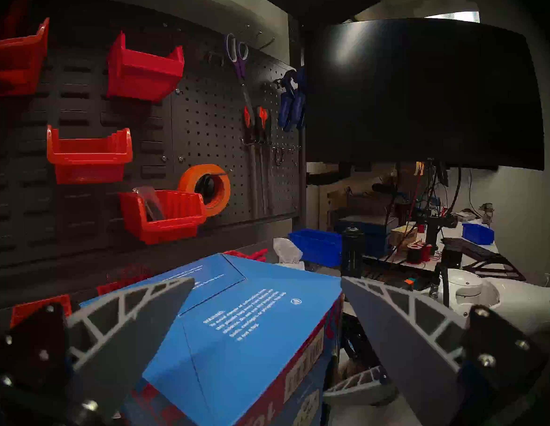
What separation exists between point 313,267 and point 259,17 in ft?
3.16

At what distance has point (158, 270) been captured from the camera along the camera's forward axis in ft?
1.54

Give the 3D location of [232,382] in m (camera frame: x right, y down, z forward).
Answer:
(-0.021, 0.085, 0.104)

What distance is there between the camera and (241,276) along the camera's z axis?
23.6 cm

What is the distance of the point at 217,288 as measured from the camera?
0.686 feet

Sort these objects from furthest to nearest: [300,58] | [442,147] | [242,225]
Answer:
[300,58] → [242,225] → [442,147]

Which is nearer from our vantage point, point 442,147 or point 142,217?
point 142,217

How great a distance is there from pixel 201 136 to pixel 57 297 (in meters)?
0.44

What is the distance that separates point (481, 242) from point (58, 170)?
1.58m

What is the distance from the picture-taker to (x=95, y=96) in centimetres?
35.5

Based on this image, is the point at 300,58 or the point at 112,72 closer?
the point at 112,72

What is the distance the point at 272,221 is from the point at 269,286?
1.695 ft

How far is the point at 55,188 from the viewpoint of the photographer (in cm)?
32.2

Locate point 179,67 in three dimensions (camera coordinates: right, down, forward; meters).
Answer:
(-0.154, -0.238, 0.340)

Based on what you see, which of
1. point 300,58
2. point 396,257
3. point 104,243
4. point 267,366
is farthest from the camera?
point 396,257

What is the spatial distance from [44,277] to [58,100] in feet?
1.02

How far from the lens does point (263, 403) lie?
0.10 meters

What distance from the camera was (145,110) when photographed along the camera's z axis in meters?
0.43

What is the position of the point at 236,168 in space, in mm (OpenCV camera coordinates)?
(-103, -122, 614)

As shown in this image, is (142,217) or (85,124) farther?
(85,124)

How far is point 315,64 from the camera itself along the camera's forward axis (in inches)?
22.35

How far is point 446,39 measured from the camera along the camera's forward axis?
0.43 meters

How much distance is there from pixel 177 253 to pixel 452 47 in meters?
0.80
